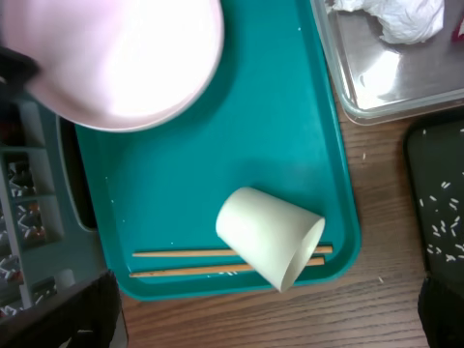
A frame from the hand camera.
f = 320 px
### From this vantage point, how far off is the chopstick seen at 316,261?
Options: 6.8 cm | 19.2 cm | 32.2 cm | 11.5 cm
32.2 cm

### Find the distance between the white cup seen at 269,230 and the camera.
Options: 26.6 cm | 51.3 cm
26.6 cm

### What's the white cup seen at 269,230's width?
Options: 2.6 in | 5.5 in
2.6 in

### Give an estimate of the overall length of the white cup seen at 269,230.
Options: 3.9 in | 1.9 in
3.9 in

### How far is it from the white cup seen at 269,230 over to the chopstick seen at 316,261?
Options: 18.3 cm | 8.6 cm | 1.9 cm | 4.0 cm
8.6 cm

